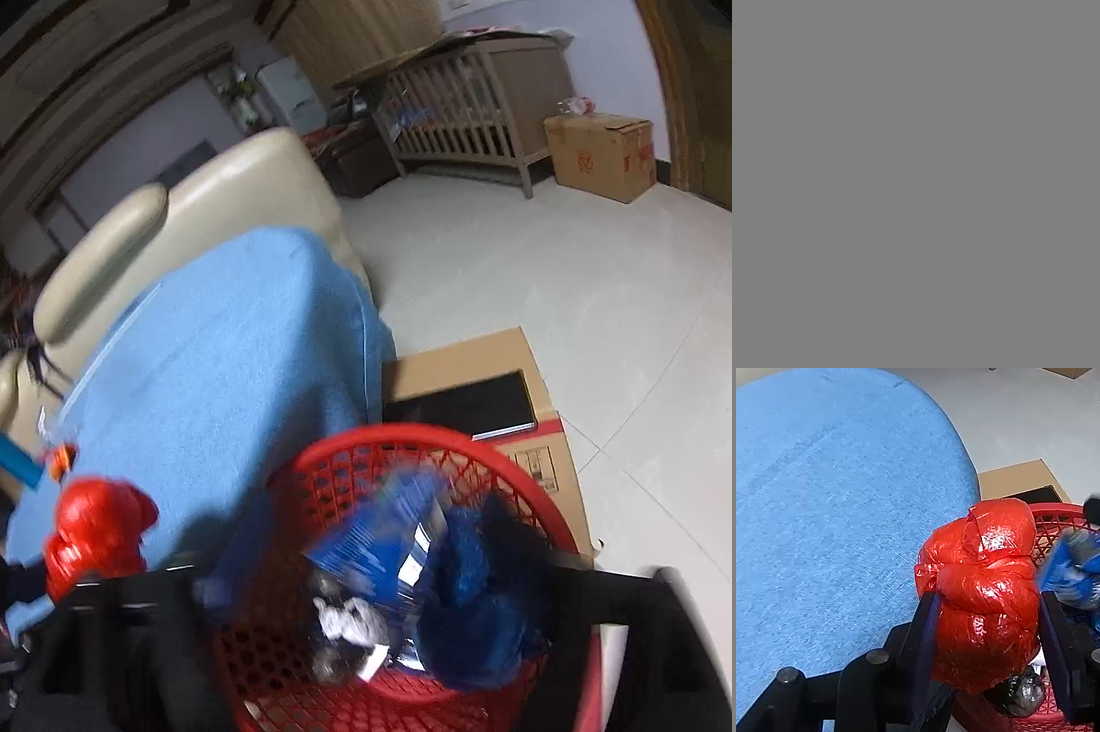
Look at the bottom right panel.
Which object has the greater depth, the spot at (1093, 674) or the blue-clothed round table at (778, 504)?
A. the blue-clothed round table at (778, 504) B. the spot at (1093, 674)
A. the blue-clothed round table at (778, 504)
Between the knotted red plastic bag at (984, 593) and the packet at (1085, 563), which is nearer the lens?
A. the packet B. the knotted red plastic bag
B. the knotted red plastic bag
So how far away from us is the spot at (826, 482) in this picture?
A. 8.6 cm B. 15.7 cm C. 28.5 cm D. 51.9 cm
C. 28.5 cm
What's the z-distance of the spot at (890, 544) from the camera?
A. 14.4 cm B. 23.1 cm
B. 23.1 cm
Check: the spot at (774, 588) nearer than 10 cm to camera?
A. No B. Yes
A. No
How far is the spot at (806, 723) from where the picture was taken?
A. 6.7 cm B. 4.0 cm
A. 6.7 cm
